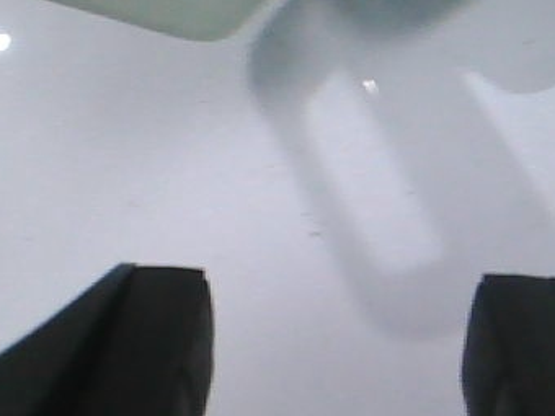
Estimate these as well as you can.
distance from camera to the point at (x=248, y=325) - 13.3 in
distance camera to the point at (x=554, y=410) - 3.3 in
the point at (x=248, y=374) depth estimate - 13.2 in
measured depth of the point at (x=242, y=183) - 13.9 in
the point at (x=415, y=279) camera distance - 11.7 in
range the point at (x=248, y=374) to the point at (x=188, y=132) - 4.5 in
